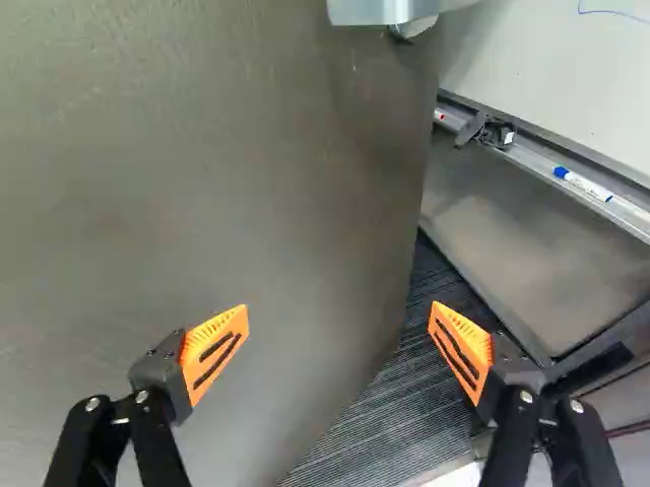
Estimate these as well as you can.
Q1. How far from the camera would you say the whiteboard tray at (528, 152) is? Tell me briefly.
A1. About 59.5 centimeters from the camera.

Q2. Taking 9.5 centimeters as the threshold, is the surface at (463, 361) beyond it from the camera? Answer yes or no.
A2. Yes

Q3. depth from camera for the surface at (577, 244)
Tell me briefly.
A3. It's 65.9 centimeters away.

Q4. closer to camera: the surface at (385, 176) or the surface at (610, 304)? Tell me briefly.
A4. The surface at (385, 176) is closest.

Q5. I need to know which of the surface at (459, 470) and the surface at (110, 295) is farther from the camera. Tell me briefly.
A5. The surface at (459, 470) is further.

Q6. What distance separates the surface at (309, 377) from the camera? Tell me briefly.
A6. Close to 51.2 centimeters.

Q7. Give an estimate of the distance between the surface at (463, 361) and the whiteboard tray at (528, 152). Tell me briefly.
A7. The distance is about 69.2 centimeters.

